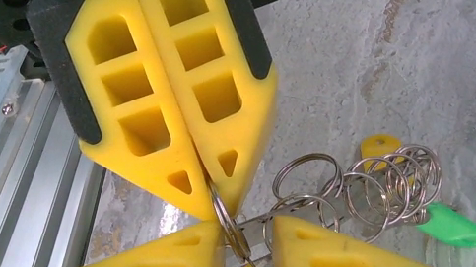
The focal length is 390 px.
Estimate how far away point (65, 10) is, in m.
0.09
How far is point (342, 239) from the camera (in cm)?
7.7
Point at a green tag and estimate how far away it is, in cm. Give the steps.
Pixel: (450, 228)
Edges: (449, 243), (463, 216)
Size in pixels = sqrt((463 - 449)^2 + (243 - 216)^2) = 30 px
True size: about 1.4 cm
Distance = focal length * true size / size in pixels = 390 * 1.4 / 30 = 18.2 cm
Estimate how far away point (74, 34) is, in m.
0.09
